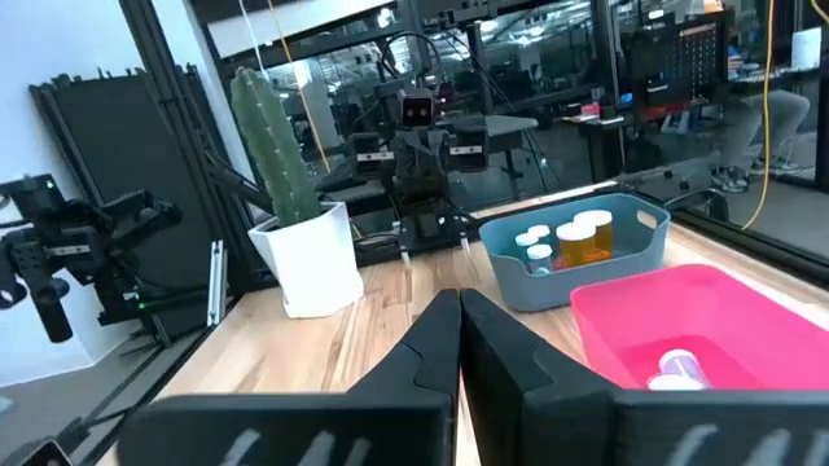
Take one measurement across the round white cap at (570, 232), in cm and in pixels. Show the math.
Actual span ≈ 4.5 cm
Edge pixels: (556, 232), (595, 232)
Span in pixels = 595 - 556 = 39 px
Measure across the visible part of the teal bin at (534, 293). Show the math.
Actual span ≈ 19.1 cm
Edge pixels: (494, 271), (667, 227)
Span in pixels = sqrt((667 - 494)^2 + (271 - 227)^2) = 179 px
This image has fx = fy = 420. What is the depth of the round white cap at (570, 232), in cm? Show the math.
Distance from the camera = focal length * actual span / span in pixels = 420 * 4.5 / 39 = 48.5 cm
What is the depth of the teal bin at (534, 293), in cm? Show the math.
Distance from the camera = focal length * actual span / span in pixels = 420 * 19.1 / 179 = 44.8 cm
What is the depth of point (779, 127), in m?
2.56
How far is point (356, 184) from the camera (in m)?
1.21
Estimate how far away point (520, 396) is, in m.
0.06
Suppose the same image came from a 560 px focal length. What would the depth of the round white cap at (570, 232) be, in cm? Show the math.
Distance from the camera = focal length * actual span / span in pixels = 560 * 4.5 / 39 = 64.6 cm
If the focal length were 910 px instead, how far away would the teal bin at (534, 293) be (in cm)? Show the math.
Distance from the camera = focal length * actual span / span in pixels = 910 * 19.1 / 179 = 97.1 cm
